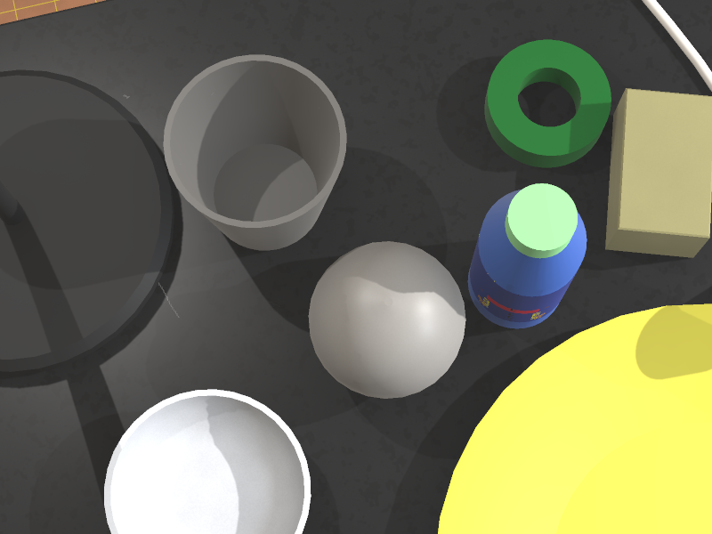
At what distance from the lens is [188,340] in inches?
29.68

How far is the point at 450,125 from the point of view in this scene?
2.567 feet

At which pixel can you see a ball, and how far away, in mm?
(386, 319), 681 mm

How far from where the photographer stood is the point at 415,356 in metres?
0.687

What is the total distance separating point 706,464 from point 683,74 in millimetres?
204

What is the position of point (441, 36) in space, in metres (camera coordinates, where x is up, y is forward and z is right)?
(0.121, 0.795, 0.045)

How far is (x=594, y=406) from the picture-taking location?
73.4 cm

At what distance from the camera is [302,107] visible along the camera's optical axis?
28.65 inches

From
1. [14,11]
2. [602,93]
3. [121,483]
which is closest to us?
[121,483]

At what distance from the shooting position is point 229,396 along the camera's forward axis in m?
0.719

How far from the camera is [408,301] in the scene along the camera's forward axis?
26.90 inches

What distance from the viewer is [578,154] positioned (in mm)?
767

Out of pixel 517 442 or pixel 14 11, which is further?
pixel 14 11

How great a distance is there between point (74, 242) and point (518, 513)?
0.254 metres

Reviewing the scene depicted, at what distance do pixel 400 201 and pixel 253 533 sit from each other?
7.18 inches

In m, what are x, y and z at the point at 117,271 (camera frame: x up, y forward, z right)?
(-0.002, 0.744, -0.117)

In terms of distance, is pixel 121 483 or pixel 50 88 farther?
pixel 50 88

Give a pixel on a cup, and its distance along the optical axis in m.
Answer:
[256, 148], 0.775 m

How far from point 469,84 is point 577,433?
19.0 centimetres
